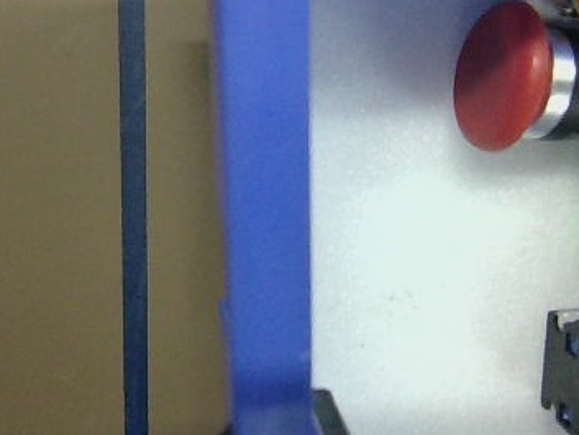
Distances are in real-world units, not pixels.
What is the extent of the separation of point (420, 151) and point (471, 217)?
0.084 feet

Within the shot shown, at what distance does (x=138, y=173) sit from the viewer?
29.7 centimetres

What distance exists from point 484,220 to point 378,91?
0.051m

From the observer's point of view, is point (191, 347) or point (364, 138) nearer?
point (364, 138)

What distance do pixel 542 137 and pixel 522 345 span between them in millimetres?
74

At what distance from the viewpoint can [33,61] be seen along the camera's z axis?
280mm

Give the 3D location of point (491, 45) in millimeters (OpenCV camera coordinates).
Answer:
(53, -45, 200)

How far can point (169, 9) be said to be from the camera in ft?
0.922

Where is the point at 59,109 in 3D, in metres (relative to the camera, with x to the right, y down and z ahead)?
(-0.089, -0.042, 0.286)

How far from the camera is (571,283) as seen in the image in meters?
0.238

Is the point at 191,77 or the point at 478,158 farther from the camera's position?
the point at 191,77

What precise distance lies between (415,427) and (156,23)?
0.169 m

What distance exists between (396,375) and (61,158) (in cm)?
15.0

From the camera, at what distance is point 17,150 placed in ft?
0.946

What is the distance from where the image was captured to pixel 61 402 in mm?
319

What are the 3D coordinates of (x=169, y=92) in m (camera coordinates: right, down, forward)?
(-0.046, -0.048, 0.290)

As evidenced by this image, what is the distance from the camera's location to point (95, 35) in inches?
11.03

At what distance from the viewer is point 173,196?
0.301 meters

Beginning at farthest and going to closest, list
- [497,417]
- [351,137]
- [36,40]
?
[36,40] → [497,417] → [351,137]

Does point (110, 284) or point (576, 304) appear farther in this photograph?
point (110, 284)

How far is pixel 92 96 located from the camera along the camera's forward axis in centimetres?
28.6

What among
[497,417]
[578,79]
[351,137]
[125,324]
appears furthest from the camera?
[125,324]

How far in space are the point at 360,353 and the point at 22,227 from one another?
0.146m
